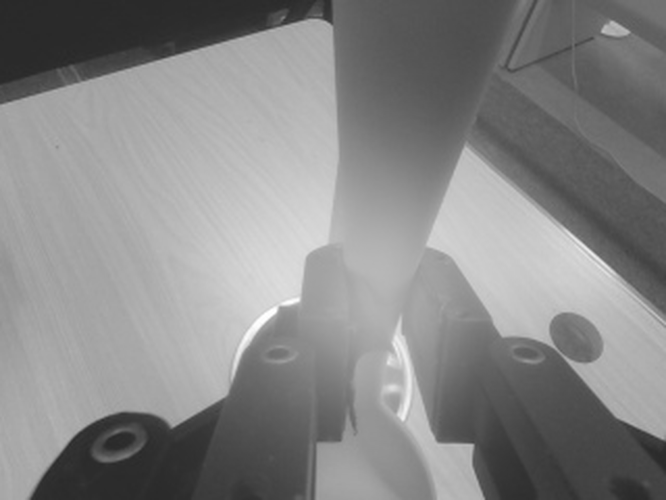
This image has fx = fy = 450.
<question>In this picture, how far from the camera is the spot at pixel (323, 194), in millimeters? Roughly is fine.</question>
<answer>483</answer>
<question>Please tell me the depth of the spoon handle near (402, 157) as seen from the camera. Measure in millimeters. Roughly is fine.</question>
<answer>66</answer>
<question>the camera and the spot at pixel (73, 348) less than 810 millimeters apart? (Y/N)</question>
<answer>Y</answer>
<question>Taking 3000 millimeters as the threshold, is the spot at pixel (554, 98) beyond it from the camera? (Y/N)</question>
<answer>N</answer>
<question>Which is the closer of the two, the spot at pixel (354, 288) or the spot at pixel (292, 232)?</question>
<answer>spot at pixel (354, 288)</answer>
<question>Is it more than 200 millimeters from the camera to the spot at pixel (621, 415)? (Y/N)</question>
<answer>Y</answer>
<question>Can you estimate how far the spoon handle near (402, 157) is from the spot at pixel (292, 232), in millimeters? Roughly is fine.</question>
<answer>388</answer>
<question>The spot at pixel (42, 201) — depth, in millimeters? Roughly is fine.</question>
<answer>442</answer>
